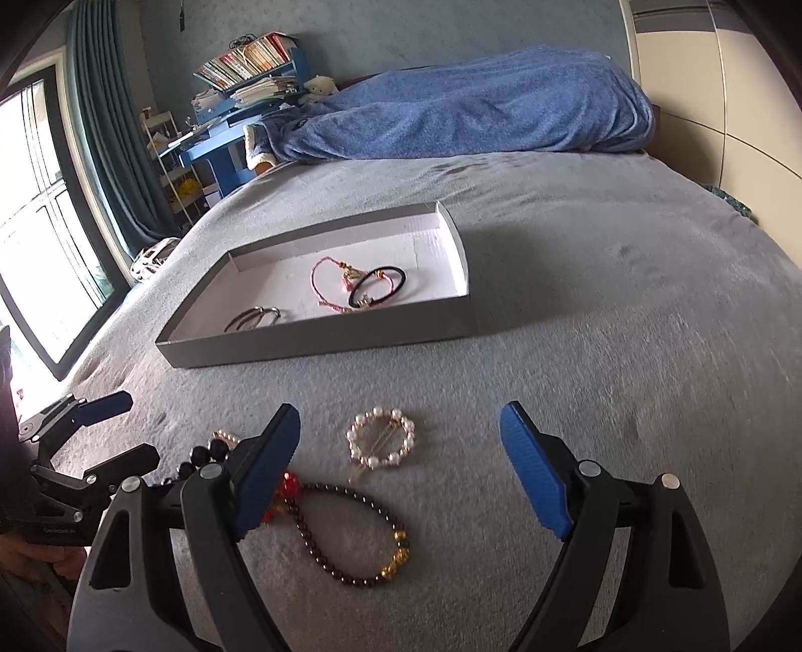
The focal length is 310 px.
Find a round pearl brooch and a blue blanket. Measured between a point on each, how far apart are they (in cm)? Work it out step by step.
Round pearl brooch: at (371, 460), depth ≈ 15.5 cm
Blue blanket: at (541, 98), depth ≈ 64.9 cm
Difference in the image plane ≈ 87.6 cm
Depth difference = 64.9 - 15.5 = 49.4 cm
Distance = √(difference in the image plane² + depth difference²) = √(87.6² + 49.4²) = 100.6 cm
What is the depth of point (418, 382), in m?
0.198
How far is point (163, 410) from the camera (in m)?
0.217
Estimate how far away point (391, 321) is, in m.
0.209
